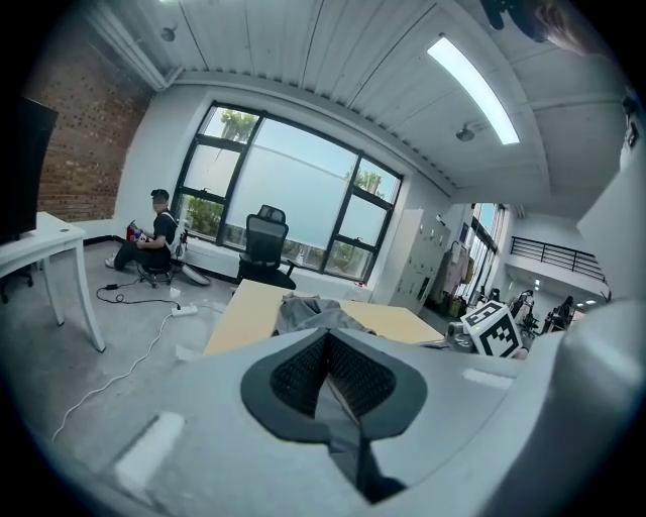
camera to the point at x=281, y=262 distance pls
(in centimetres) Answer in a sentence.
The point at x=281, y=262 appears at a camera distance of 222.8 centimetres.
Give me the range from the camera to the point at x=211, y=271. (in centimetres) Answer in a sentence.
The camera sees the point at x=211, y=271 at a depth of 178.0 centimetres.
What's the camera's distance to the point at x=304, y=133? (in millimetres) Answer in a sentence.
The z-distance from the camera to the point at x=304, y=133 is 1983 millimetres.
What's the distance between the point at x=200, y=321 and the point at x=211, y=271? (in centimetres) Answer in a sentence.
The distance of the point at x=200, y=321 from the point at x=211, y=271 is about 92.7 centimetres.
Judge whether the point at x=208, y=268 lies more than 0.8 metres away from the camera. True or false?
True.
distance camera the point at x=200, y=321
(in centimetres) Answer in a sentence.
In this image, the depth of the point at x=200, y=321 is roughly 105.2 centimetres.
